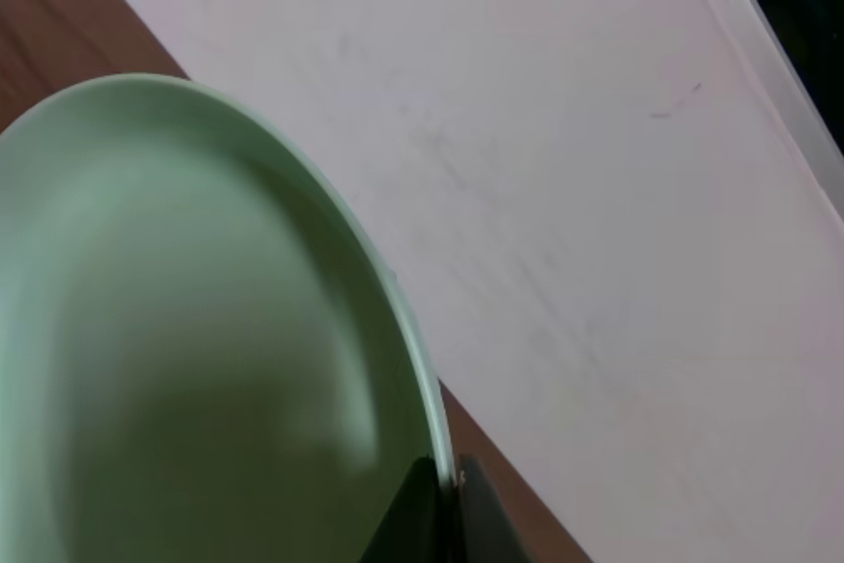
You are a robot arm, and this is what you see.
Operator: How much distance separates the camera from the mint-green plate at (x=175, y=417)? Round it. Answer in a sentence.
Robot: The image puts the mint-green plate at a depth of 5 inches.
Operator: Which way must you shift to be aligned with the mint-green plate: left or right? Answer in a sentence.
Robot: To reach the mint-green plate, the hand has to go left.
